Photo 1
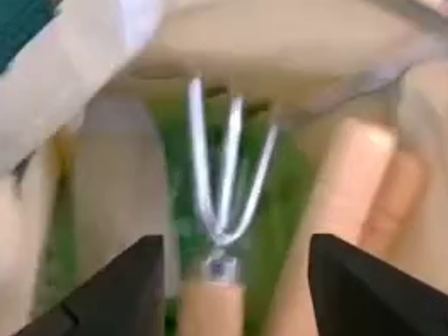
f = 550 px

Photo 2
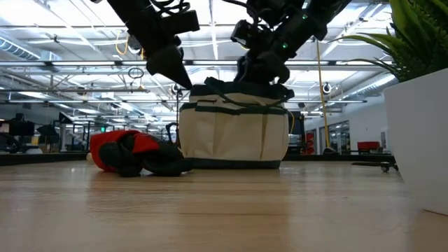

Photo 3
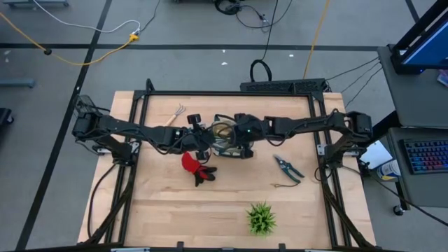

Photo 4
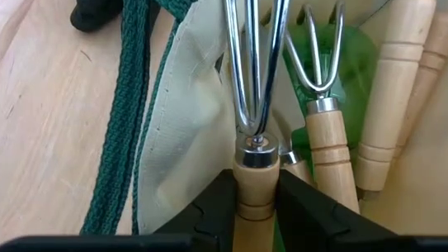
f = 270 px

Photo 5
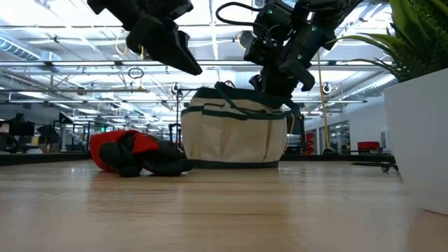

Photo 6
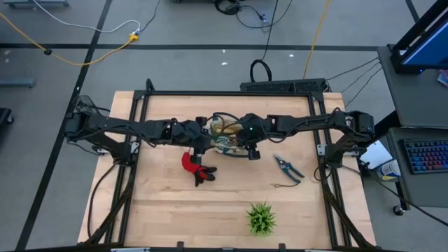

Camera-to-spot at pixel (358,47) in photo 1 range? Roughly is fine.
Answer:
0.15 m
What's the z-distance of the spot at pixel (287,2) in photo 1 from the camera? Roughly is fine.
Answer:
0.13 m
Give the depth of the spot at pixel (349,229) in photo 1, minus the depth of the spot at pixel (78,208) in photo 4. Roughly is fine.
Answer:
-0.03 m
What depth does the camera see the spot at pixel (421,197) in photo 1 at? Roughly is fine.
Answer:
0.17 m
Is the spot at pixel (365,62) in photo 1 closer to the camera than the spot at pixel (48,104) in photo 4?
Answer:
yes
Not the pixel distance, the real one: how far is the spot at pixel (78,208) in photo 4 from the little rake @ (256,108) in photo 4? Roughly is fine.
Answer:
0.15 m
